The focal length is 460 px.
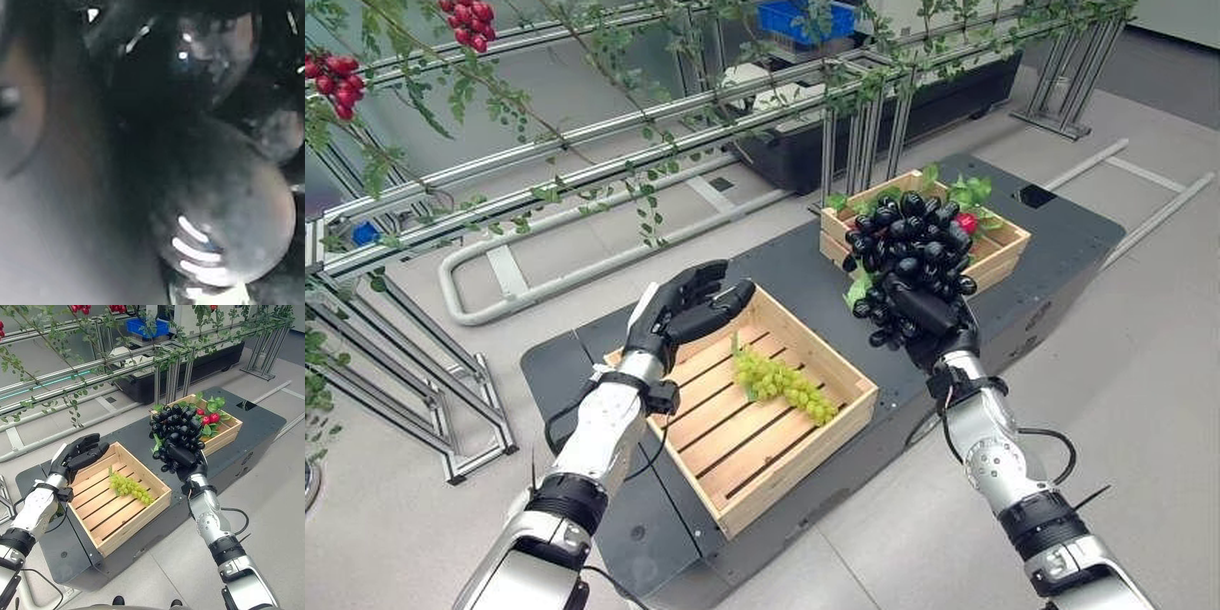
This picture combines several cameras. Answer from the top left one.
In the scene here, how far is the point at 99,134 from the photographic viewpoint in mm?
68

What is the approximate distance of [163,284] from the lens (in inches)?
3.42

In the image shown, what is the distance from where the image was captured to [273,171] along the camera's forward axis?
3.03 inches

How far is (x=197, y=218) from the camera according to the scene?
0.072 meters

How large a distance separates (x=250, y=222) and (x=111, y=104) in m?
0.029

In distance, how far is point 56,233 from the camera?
0.207ft

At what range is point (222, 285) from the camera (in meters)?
0.078

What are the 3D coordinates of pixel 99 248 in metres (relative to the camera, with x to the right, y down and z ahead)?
(-0.008, 0.014, 0.069)

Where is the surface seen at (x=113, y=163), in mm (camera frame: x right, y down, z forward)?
(-6, 2, 72)

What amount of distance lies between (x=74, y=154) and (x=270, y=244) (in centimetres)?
3.5

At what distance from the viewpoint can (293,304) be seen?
3.69 inches

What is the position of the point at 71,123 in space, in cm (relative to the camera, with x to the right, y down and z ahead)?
(-1.1, -0.4, 6.1)

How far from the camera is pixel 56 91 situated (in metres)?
0.058

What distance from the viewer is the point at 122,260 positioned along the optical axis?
7.4 cm
